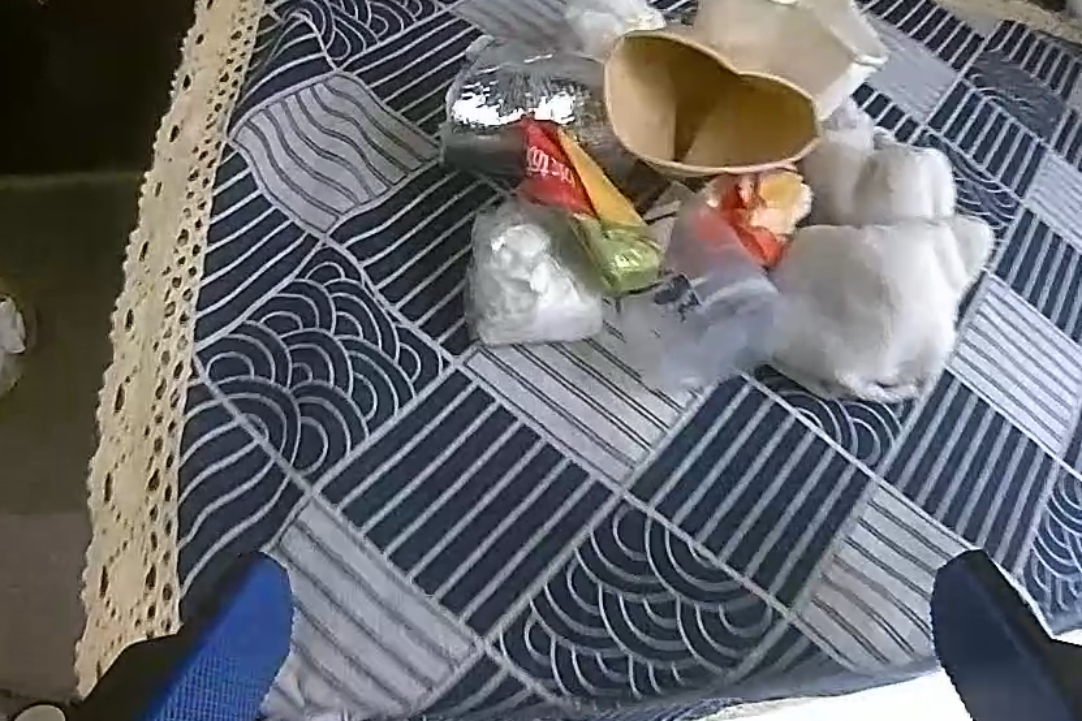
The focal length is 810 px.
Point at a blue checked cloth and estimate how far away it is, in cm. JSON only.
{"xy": [530, 552], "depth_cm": 26.3}
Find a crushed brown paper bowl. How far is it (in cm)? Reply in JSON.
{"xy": [681, 112], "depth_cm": 31.8}
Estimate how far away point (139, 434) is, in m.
0.244
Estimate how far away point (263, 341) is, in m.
0.276
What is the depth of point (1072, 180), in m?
0.452
